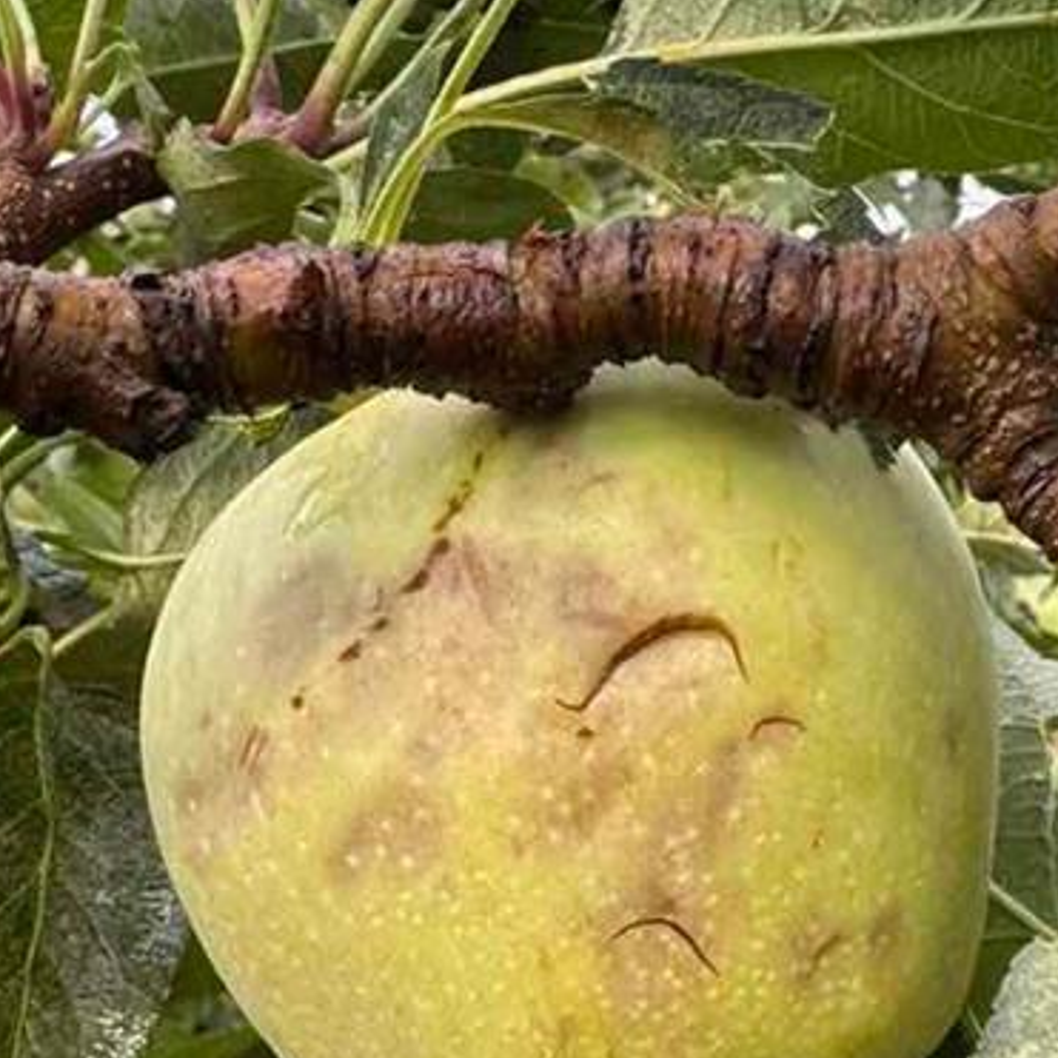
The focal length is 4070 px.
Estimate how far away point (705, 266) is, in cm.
32.4
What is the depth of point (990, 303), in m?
0.322
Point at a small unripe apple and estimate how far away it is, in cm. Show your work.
Pixel: (586, 777)
Edges: (144, 708), (988, 836)
Apparent span = √((988 - 144)² + (836 - 708)²) = 854 px
Actual span ≈ 6.9 cm
Distance = focal length × actual span / apparent span = 4070 × 6.9 / 854 = 32.9 cm
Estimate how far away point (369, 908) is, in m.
0.329
